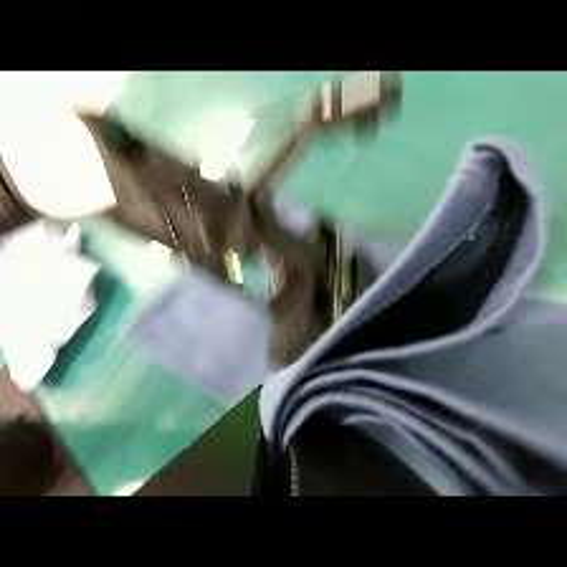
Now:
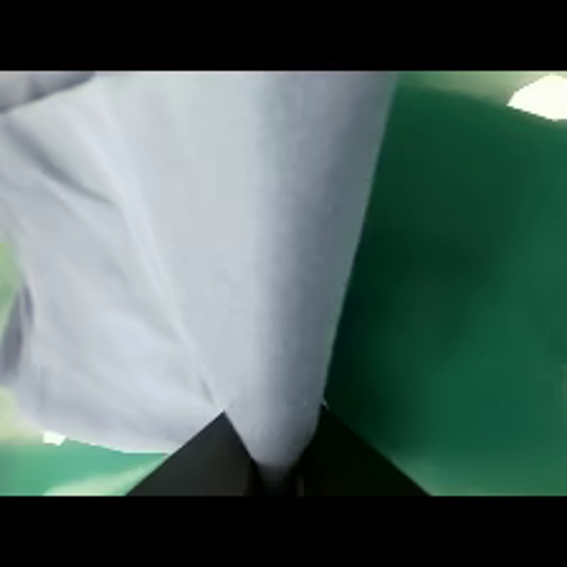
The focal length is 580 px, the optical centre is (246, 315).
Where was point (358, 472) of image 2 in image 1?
on the gripper
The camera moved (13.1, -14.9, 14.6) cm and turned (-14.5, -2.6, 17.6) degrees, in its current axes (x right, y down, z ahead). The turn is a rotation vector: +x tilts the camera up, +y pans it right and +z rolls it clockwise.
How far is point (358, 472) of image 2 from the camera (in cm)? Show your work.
In image 1: it moves with the camera, so can't triangulate
Estimated depth ≈ 11.1 cm
